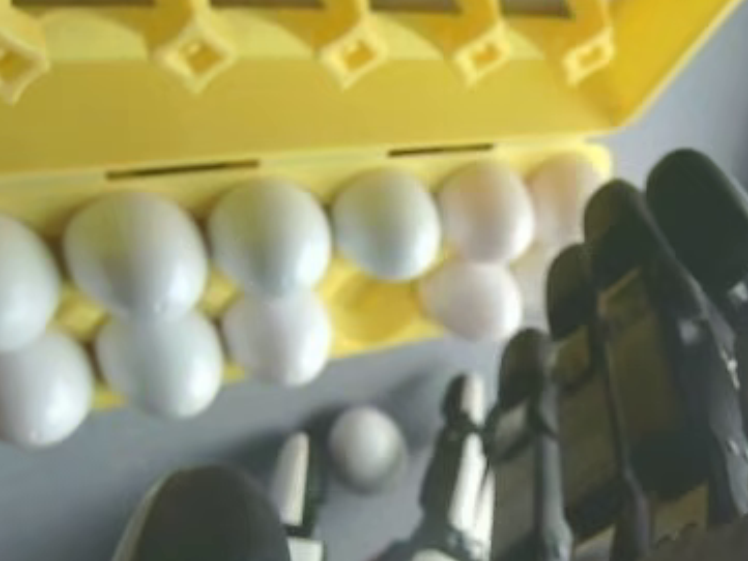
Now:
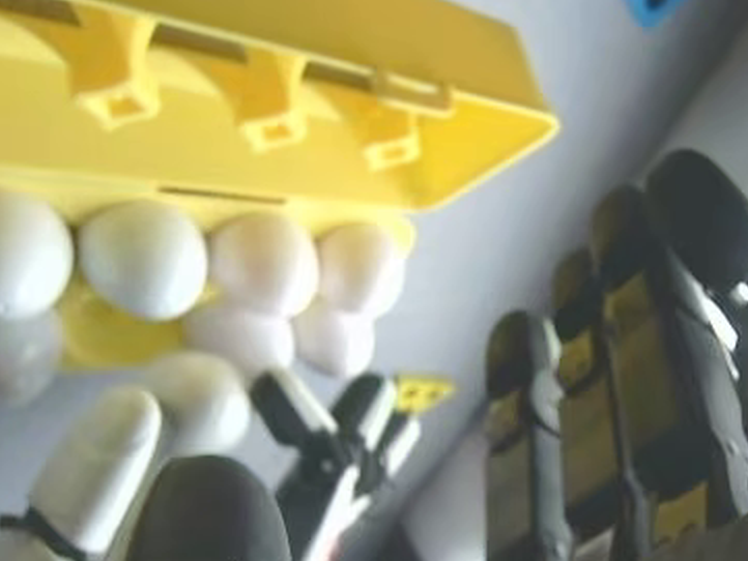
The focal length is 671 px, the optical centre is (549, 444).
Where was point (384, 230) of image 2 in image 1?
[584, 159]
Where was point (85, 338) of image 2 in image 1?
[350, 319]
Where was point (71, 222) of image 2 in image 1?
[323, 204]
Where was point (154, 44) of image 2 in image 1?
[365, 11]
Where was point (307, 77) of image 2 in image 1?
[495, 13]
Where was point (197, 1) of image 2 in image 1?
out of view
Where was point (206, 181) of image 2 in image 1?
[425, 137]
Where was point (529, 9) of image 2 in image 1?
out of view
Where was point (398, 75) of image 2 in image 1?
out of view
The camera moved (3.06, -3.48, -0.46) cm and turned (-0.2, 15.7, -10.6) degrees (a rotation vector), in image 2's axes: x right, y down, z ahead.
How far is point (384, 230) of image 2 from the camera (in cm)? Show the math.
Match in image 1: (584, 159)
Lens distortion: small
Corrected for the turn = (584, 159) rotated by (0.2, -15.7, 10.6) degrees = (452, 147)
Parallax in y = 147 - 230 = -83 px
Pixels from centre = 147 - 444 = -297 px
Depth = (focal length · move down - pixels from centre · move ahead) / parallax = (671 · (-3.48) - (-297) · (-0.46)) / (-83) = (-2335.08 - 136.62) / (-83) = -2471.7 / (-83) = 29.8 cm
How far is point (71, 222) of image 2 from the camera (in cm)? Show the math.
Match in image 1: (323, 204)
Lens distortion: small
Corrected for the turn = (323, 204) rotated by (0.2, -15.7, 10.6) degrees = (151, 108)
Parallax in y = 108 - 222 = -114 px
Pixels from centre = 108 - 444 = -336 px
Depth = (focal length · move down - pixels from centre · move ahead) / parallax = (671 · (-3.48) - (-336) · (-0.46)) / (-114) = (-2335.08 - 154.56) / (-114) = -2489.64 / (-114) = 21.8 cm
